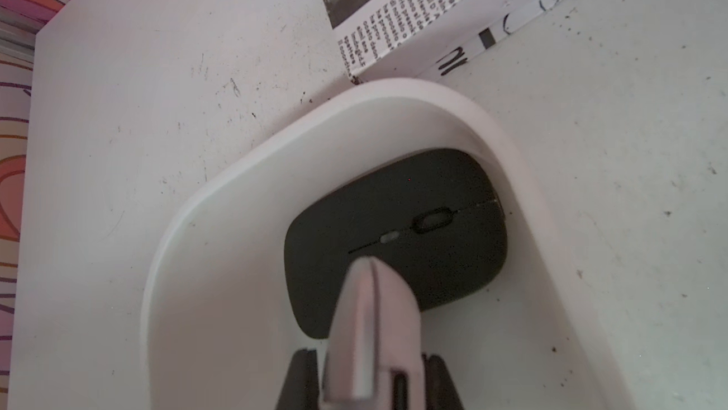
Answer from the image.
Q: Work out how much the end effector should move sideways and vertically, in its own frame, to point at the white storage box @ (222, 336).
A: The alignment correction needed for the white storage box @ (222, 336) in the tool frame is 0.079 metres to the left and 0.055 metres down.
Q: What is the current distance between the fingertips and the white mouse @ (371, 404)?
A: It's 0.033 metres.
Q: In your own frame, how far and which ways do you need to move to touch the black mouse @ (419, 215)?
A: 0.010 metres to the right, 0.004 metres up and 0.061 metres forward in the hand's frame.
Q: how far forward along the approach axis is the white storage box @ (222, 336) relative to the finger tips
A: 0.058 metres in the pointing direction.
